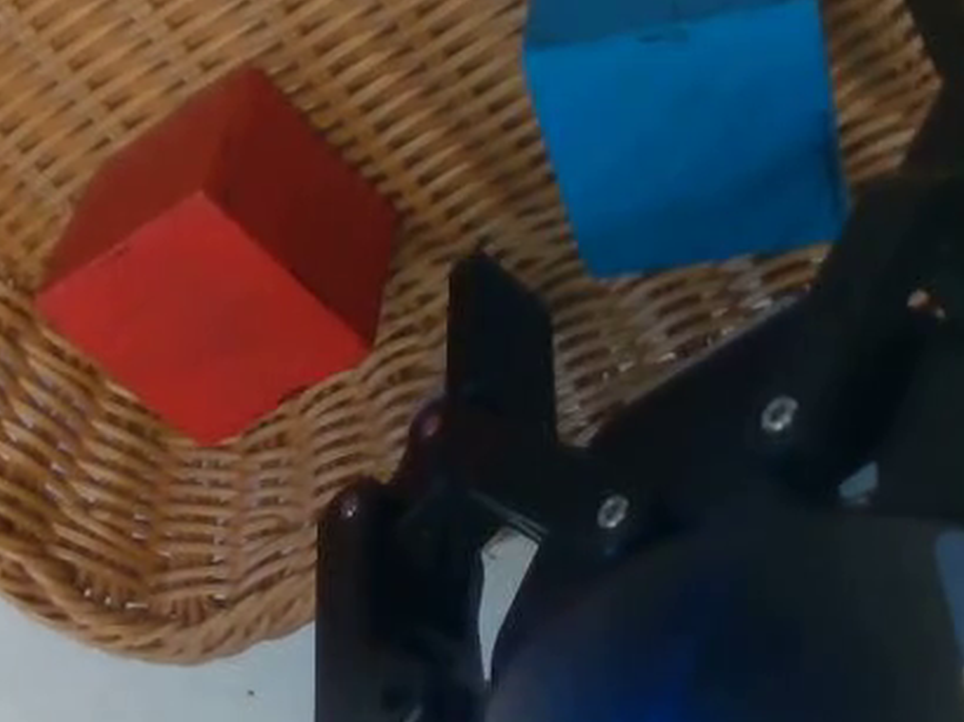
1. Which one is closer up, the blue block at (673,31) or the red block at (217,271)?
The blue block
2. For a 0.03m opening, is the red block at (217,271) narrow enough?
No
